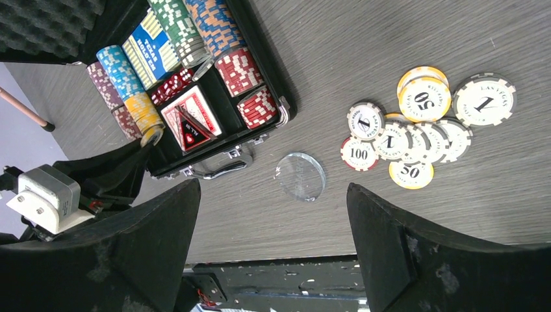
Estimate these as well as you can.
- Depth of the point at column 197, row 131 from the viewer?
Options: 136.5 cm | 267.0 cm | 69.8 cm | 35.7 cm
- 35.7 cm
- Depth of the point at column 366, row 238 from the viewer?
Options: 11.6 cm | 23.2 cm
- 11.6 cm
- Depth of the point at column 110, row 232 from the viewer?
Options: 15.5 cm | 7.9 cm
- 7.9 cm
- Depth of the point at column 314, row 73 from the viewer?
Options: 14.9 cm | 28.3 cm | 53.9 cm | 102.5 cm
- 28.3 cm
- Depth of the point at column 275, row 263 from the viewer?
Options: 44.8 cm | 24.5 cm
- 44.8 cm
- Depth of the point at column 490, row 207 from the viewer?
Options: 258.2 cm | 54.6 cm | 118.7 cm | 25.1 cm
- 25.1 cm
